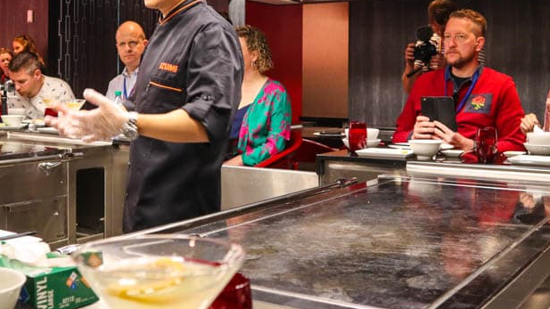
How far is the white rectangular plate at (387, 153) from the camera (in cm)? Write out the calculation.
Edges: (355, 153), (412, 153)
Physical size ≈ 24.4 cm
Size in pixels = 412 − 355 = 57 px
Focal length ≈ 700 px
Depth = focal length × physical size ÷ size in pixels = 700 × 24.4 ÷ 57 = 299.6 cm
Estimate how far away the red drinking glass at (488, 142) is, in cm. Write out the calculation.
Edges: (486, 126), (490, 163)
Physical size ≈ 15.0 cm
Size in pixels = √((490 − 486)² + (163 − 126)²) = 37 px
Depth = focal length × physical size ÷ size in pixels = 700 × 15.0 ÷ 37 = 283.8 cm
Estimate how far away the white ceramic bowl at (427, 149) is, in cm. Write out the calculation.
Edges: (409, 144), (442, 144)
Physical size ≈ 13.6 cm
Size in pixels = 442 − 409 = 33 px
Depth = focal length × physical size ÷ size in pixels = 700 × 13.6 ÷ 33 = 288.5 cm
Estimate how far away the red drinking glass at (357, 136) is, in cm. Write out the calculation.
Edges: (354, 121), (353, 152)
Physical size ≈ 14.2 cm
Size in pixels = √((354 − 353)² + (152 − 121)²) = 31 px
Depth = focal length × physical size ÷ size in pixels = 700 × 14.2 ÷ 31 = 320.6 cm
